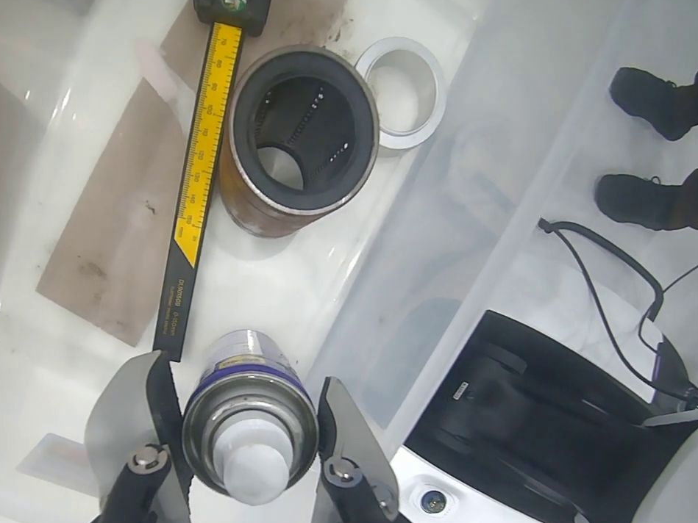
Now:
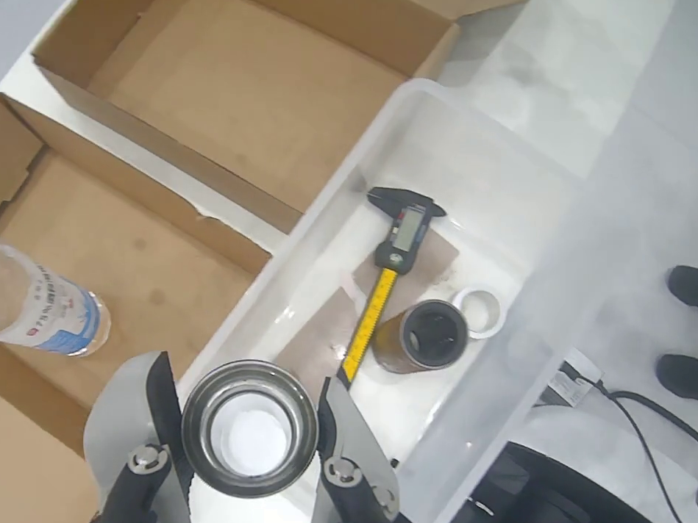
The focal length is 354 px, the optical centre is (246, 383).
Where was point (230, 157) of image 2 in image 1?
out of view
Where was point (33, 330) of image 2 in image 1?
out of view
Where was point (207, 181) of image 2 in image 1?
out of view
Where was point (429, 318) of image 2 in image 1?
[297, 103]
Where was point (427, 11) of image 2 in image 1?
out of view
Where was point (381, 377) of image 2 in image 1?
[246, 248]
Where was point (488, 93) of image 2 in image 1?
out of view
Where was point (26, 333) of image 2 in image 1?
out of view
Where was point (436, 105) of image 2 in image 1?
out of view
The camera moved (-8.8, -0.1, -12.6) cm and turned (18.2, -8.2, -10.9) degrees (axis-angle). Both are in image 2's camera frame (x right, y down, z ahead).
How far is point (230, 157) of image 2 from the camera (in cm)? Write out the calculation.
Match in image 1: out of view, so can't triangulate
Estimated depth ~ 34.7 cm
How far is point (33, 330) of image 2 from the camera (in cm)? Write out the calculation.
Match in image 1: out of view, so can't triangulate
Estimated depth ~ 25.2 cm
